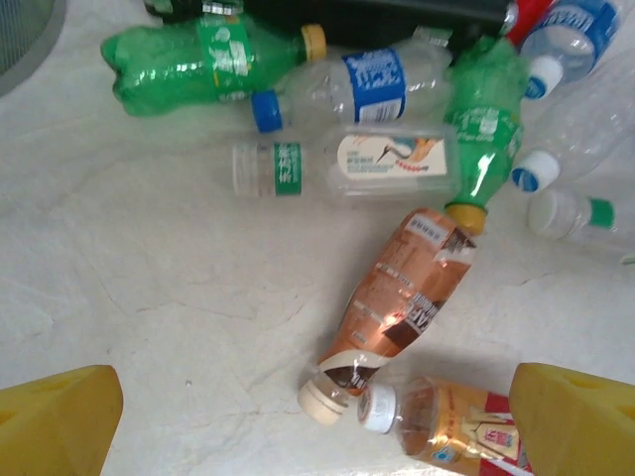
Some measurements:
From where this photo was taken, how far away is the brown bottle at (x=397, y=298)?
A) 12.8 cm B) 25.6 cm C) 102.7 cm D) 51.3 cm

B)

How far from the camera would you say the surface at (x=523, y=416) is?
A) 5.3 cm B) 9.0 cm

B)

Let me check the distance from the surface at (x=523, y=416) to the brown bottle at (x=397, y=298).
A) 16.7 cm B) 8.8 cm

A)

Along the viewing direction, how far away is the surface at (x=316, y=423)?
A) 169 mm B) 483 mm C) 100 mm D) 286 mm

D)

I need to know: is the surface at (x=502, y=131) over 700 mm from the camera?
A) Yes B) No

B)

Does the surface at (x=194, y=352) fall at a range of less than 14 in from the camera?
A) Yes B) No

A)

